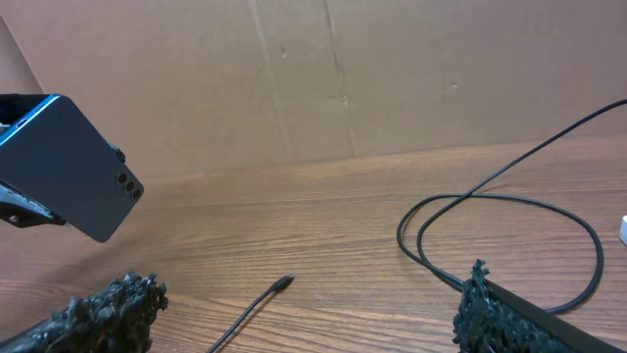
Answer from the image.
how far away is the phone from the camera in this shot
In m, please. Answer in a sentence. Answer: The phone sits about 0.273 m away.
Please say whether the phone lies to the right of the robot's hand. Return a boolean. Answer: False
